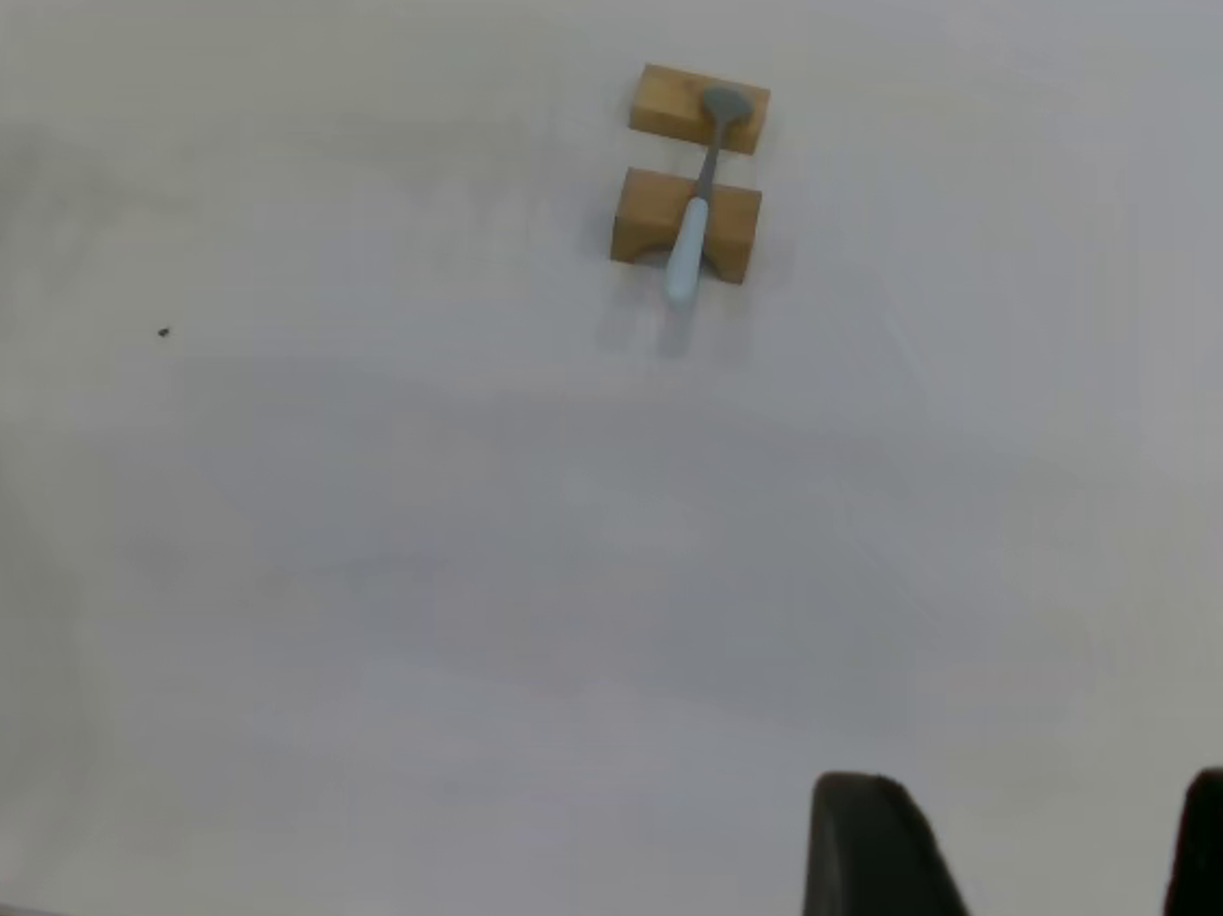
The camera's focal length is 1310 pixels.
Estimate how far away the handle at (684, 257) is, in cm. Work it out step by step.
True size ≈ 4.9 cm
Edge pixels: (675, 306), (697, 197)
Size in pixels = sqrt((697 - 675)^2 + (306 - 197)^2) = 111 px
Distance = focal length * true size / size in pixels = 1310 * 4.9 / 111 = 57.8 cm
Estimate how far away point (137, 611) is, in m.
0.499
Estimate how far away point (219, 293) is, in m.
0.571
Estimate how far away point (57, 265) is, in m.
0.575
